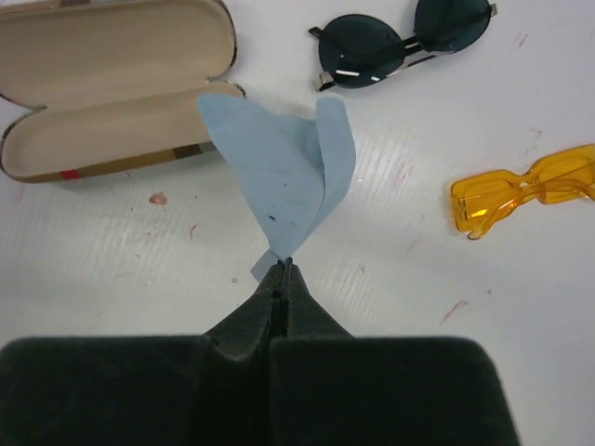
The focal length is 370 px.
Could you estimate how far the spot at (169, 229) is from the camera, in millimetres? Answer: It's 280 millimetres away.
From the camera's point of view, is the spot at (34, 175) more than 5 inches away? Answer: yep
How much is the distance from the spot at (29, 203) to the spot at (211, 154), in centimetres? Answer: Roughly 13.5 centimetres in a straight line.
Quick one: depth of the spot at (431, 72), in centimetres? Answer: 29.0 centimetres or so.
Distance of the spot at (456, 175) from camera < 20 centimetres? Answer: nope
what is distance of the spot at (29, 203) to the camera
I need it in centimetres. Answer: Estimated at 26.1 centimetres.
